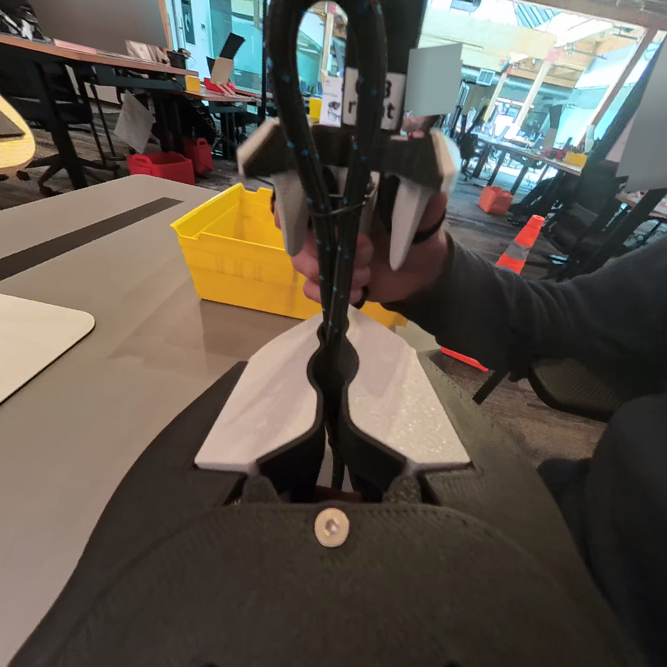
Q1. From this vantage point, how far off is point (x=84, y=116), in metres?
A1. 2.05 m

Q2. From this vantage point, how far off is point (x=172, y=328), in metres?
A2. 0.34 m

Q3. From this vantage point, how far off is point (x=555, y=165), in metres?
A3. 2.97 m

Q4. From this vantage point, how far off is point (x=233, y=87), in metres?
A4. 3.22 m

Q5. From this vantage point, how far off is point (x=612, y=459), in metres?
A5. 0.22 m

